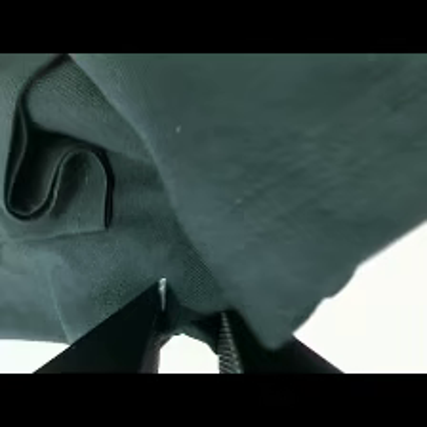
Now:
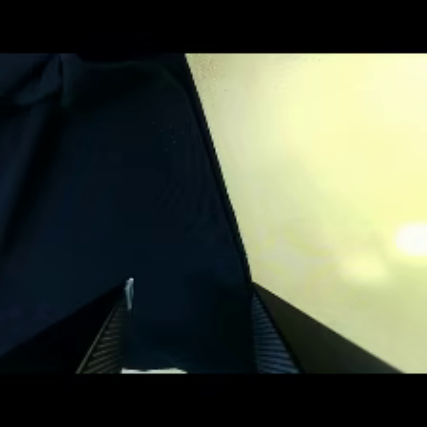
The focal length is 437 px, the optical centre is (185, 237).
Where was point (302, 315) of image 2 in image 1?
on the gripper
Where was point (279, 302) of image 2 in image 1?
on the gripper
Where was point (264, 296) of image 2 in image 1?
on the gripper
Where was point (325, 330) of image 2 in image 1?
on the gripper
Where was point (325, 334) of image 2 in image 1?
on the gripper
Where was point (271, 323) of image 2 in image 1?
on the gripper
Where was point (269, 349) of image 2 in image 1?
on the gripper
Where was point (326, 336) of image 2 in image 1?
on the gripper
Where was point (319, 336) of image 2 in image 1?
on the gripper
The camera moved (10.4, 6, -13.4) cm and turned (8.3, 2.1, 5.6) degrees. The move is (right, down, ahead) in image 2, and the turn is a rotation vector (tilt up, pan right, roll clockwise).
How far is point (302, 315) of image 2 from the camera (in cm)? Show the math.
In image 1: it moves with the camera, so can't triangulate
Estimated depth ≈ 13.4 cm
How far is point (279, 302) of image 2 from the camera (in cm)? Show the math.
In image 1: it moves with the camera, so can't triangulate
Estimated depth ≈ 14.5 cm
